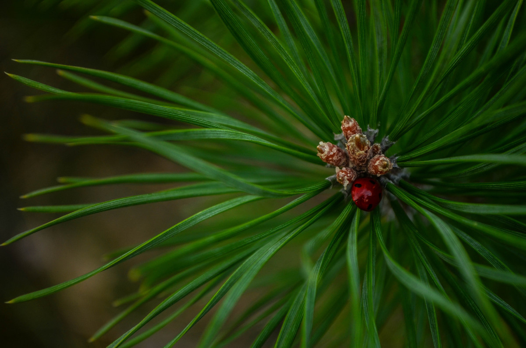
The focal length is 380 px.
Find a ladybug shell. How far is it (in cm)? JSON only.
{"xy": [366, 193], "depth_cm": 6.6}
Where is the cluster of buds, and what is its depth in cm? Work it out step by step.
Position in the image: (354, 155)
Edges: (320, 141), (388, 172)
Span in pixels = √((388 − 320)² + (172 − 141)²) = 75 px
Actual span ≈ 1.4 cm
Distance from the camera = focal length × actual span ÷ span in pixels = 380 × 1.4 ÷ 75 = 7.1 cm
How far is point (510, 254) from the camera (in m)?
0.092
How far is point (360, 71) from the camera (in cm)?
6.9
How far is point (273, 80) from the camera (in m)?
0.074
